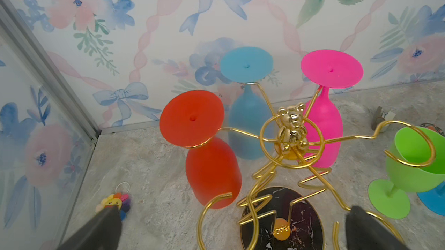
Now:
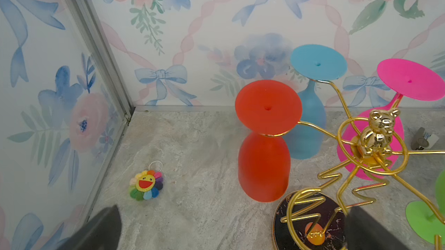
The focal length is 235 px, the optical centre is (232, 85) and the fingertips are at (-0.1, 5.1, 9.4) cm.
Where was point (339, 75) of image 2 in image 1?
[266, 74]
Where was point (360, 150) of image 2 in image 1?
[280, 146]
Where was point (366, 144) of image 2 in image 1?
[283, 140]
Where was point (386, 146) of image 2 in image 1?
[302, 139]
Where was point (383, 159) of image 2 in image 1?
[303, 152]
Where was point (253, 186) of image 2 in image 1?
[203, 195]
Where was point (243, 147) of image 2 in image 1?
[187, 158]
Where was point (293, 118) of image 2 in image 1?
[215, 126]
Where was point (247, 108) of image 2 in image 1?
[171, 123]
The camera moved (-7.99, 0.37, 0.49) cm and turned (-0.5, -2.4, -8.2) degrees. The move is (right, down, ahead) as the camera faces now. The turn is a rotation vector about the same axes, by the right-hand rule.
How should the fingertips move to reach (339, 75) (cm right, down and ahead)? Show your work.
Match in image 1: (266, 74)
Lens distortion: small
Corrected for the turn = (266, 74) rotated by (0.5, 2.4, 8.2) degrees = (277, 78)
Disparity in x = 277 − 339 = -62 px
Pixels from centre = 277 − 232 = 45 px
Depth = (focal length × move right − pixels from centre × move ahead) ÷ disparity = (235 × (-7.99) − 45 × 0.49) ÷ (-62) = (-1877.65 − 22.05) ÷ (-62) = -1899.7 ÷ (-62) = 30.6 cm
Right of the camera = (x − centre x) × depth ÷ focal length = (339 − 232) × 30.6 ÷ 235 = 13.9 cm
Down from the camera = (y − centre y) × depth ÷ focal length = (75 − 85) × 30.6 ÷ 235 = -1.3 cm
From the fingertips = (right, down, depth) − fingertips = (13.9, -1.3, 30.6) − (-0.1, 5.1, 9.4) = (14.0, -6.4, 21.2) cm
Between the fingers? no
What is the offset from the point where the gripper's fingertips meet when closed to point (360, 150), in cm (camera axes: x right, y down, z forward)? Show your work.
Match in image 1: (280, 146)
Lens distortion: small
Corrected for the turn = (280, 146) rotated by (0.5, 2.4, 8.2) degrees = (281, 151)
Disparity in x = 281 − 360 = -79 px
Pixels from centre = 281 − 232 = 49 px
Depth = (focal length × move right − pixels from centre × move ahead) ÷ disparity = (235 × (-7.99) − 49 × 0.49) ÷ (-79) = (-1877.65 − 24.01) ÷ (-79) = -1901.66 ÷ (-79) = 24.1 cm
Right of the camera ≈ 13.2 cm
Down from the camera ≈ 6.3 cm
From the fingertips = (right, down, depth) − fingertips = (13.2, 6.3, 24.1) − (-0.1, 5.1, 9.4) = (13.3, 1.2, 14.7) cm
Between the fingers? no
